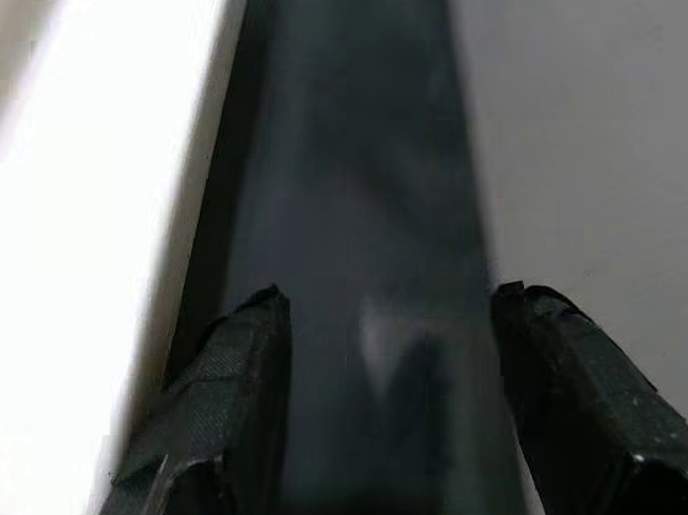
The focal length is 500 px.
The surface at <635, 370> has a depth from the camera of 69 millimeters.
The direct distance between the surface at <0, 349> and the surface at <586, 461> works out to 88 millimeters.
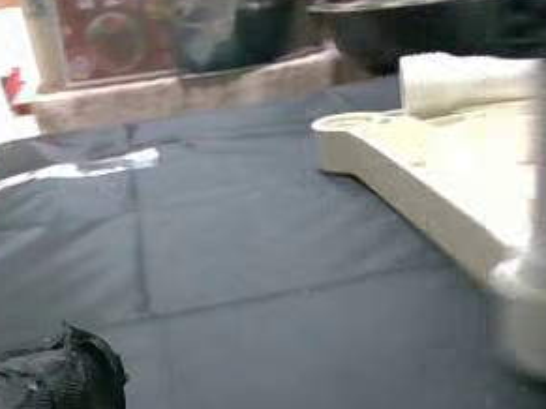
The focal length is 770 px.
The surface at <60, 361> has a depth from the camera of 86 millimeters.
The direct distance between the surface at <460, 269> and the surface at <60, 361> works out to 325 millimeters.
